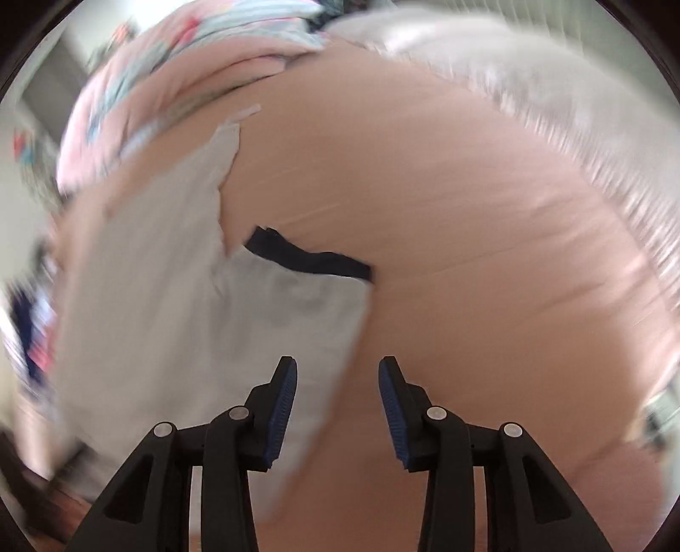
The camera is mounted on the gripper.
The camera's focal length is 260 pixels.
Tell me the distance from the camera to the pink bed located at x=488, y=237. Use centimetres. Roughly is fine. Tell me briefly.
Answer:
Somewhere near 12 cm.
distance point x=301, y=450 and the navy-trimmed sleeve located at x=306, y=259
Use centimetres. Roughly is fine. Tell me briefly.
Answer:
Approximately 10 cm.
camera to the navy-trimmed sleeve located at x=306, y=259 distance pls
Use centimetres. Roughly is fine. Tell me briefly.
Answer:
Somewhere near 14 cm.
